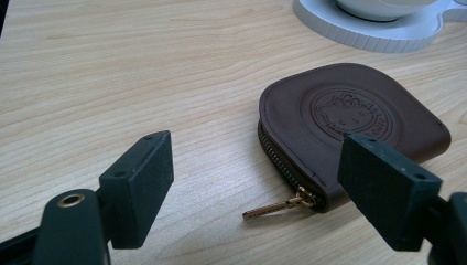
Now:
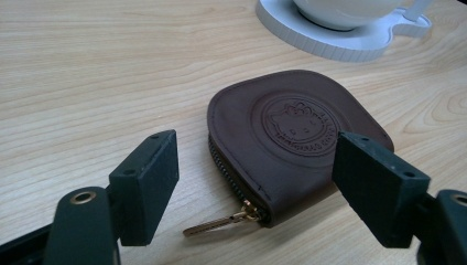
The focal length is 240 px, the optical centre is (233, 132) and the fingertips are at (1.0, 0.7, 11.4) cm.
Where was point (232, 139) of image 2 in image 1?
[285, 130]
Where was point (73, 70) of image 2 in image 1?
[133, 73]
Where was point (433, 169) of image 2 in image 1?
out of view
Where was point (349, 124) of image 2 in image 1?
[400, 114]
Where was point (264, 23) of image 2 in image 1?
[303, 20]
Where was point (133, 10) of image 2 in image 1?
[179, 16]
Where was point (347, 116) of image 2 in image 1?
[398, 106]
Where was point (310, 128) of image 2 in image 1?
[359, 119]
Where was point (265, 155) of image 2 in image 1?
[317, 144]
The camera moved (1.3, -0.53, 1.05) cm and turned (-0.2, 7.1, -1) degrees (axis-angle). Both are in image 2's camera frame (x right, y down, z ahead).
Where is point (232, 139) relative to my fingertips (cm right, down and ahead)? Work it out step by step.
Same point in image 1: (285, 130)
Lens distortion: small
With the camera's turn undone = (285, 130) rotated by (0.2, -7.1, 1) degrees = (255, 130)
Disparity in x = 255 - 232 = 23 px
Pixels from centre = 255 - 233 = 22 px
Depth = (focal length * move right - pixels from centre * move ahead) / disparity = (240 * 1.3 - 22 * 1.05) / 23 = (312 - 23.1) / 23 = 288.9 / 23 = 12.6 cm
Right of the camera = (x - centre x) * depth / focal length = (232 - 233) * 12.6 / 240 = -0.1 cm
Down from the camera = (y - centre y) * depth / focal length = (139 - 132) * 12.6 / 240 = 0.4 cm
From the fingertips = (right, down, depth) - fingertips = (-0.1, 0.4, 12.6) - (1.0, 0.7, 11.4) = (-1.1, -0.3, 1.2) cm
Is that point where the fingertips would close? maybe
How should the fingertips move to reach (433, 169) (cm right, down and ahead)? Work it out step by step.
Same point in image 1: out of view, so can't triangulate
Depth by eye: about 17.9 cm
Right of the camera: about 15.1 cm
Down from the camera: about 2.8 cm
From the fingertips = (right, down, depth) - fingertips = (15.1, 2.8, 17.9) - (1.0, 0.7, 11.4) = (14.1, 2.1, 6.5) cm
Is that point where the fingertips would close? no
